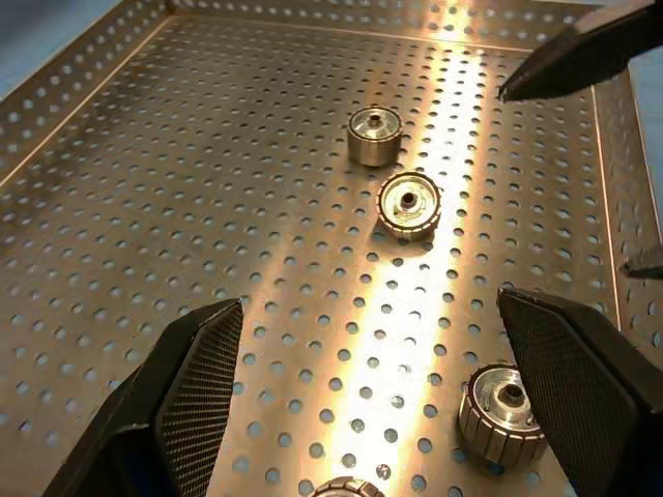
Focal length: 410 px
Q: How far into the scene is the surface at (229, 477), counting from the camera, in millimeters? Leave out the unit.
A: 189
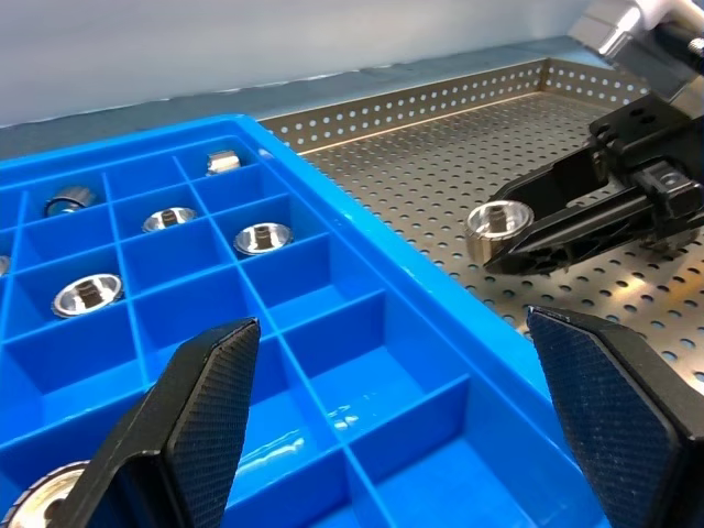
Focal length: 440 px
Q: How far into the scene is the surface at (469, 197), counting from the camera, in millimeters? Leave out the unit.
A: 357
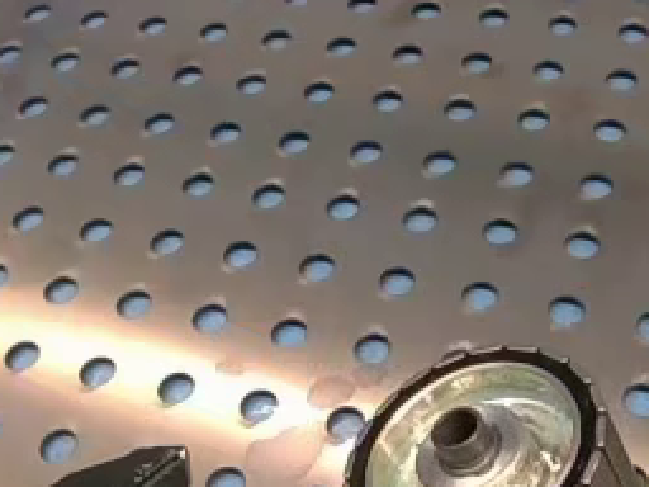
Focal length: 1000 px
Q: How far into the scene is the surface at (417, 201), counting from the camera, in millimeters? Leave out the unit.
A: 211
